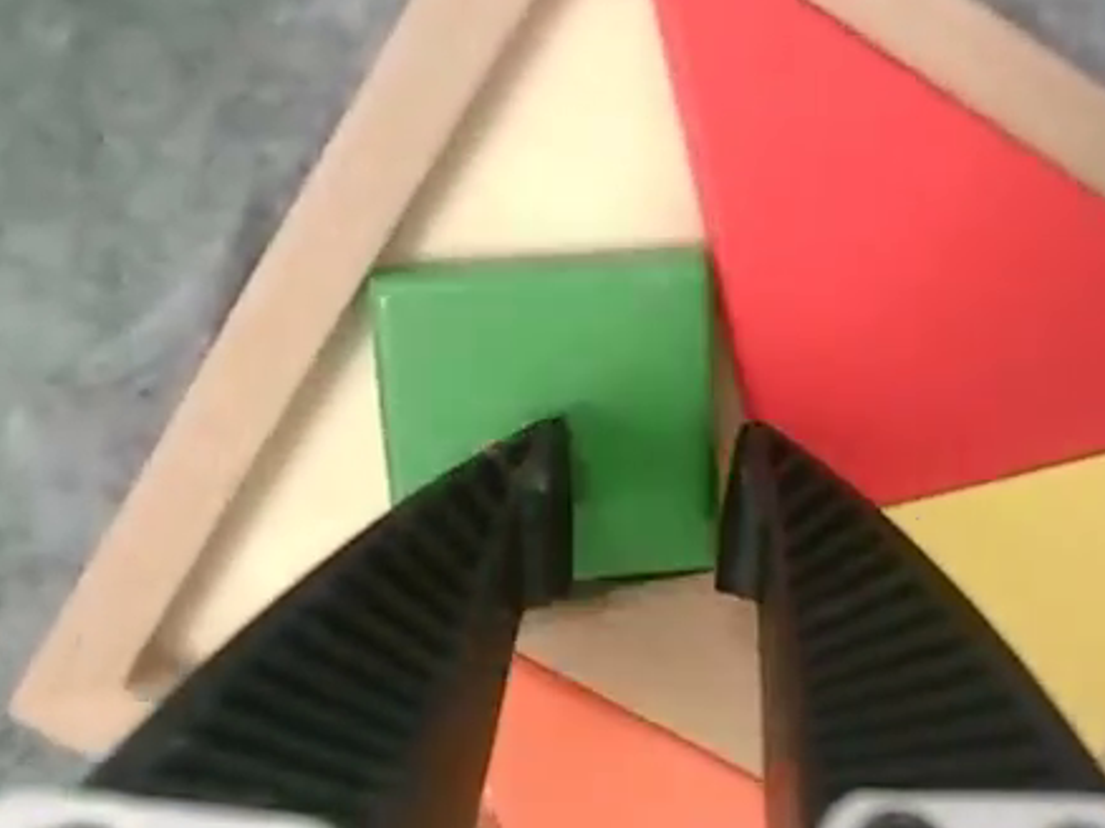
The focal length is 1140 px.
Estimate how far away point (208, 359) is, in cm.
12.3
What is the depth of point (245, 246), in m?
0.13
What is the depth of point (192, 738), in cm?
8.1
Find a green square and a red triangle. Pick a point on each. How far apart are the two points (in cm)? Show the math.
Green square: pixel (546, 367), depth ≈ 12.2 cm
Red triangle: pixel (912, 230), depth ≈ 12.2 cm
Offset across the image ≈ 4.2 cm
Depth offset = 12.2 − 12.2 = 0.0 cm
Distance = √(offset across the image² + depth offset²) = √(4.2² + 0.0²) = 4.2 cm
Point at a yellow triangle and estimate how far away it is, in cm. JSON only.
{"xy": [1088, 544], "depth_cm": 13.0}
